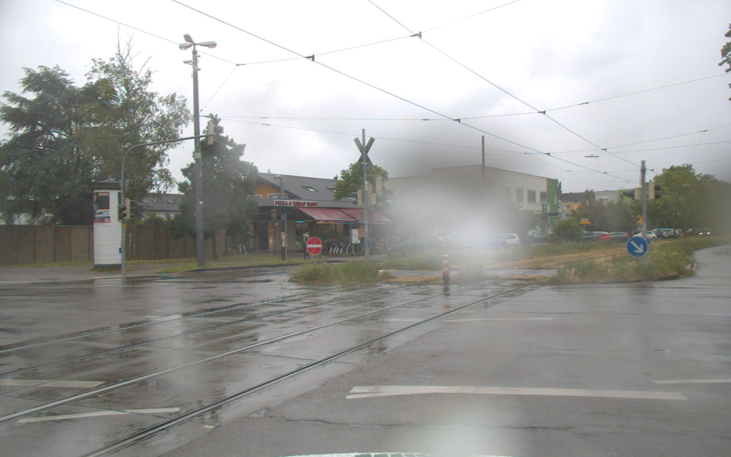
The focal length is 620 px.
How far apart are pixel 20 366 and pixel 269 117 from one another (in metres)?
21.7

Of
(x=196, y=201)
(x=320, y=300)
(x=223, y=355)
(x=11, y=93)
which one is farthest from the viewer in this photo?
(x=11, y=93)

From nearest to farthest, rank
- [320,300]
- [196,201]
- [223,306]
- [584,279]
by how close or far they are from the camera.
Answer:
1. [223,306]
2. [584,279]
3. [320,300]
4. [196,201]

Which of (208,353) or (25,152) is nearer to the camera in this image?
(208,353)

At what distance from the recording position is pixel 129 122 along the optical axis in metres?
38.0

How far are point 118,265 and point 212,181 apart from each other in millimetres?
9142

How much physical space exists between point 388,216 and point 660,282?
38484 millimetres

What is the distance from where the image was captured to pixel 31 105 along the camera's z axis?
60072 millimetres

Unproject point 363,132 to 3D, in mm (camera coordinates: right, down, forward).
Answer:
(-98, -3495, 23438)

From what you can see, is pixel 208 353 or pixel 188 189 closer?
pixel 208 353

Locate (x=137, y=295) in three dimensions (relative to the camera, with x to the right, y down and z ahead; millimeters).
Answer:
(-5733, 1608, 15558)

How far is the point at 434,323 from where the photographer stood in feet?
33.8

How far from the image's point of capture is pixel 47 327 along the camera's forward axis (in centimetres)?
1093

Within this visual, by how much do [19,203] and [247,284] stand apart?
54552mm

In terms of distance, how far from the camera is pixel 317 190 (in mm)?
20872

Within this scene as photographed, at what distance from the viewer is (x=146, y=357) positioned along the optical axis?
26.5ft

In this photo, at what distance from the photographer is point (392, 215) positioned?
2201 inches

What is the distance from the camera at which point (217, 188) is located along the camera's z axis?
124 ft

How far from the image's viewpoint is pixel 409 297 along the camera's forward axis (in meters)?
14.5

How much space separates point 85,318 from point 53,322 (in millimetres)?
602

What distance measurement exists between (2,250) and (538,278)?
33745 millimetres

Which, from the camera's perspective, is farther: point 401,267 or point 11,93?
point 11,93

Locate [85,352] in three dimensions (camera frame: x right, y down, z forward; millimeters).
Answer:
(-3841, 1619, 8509)
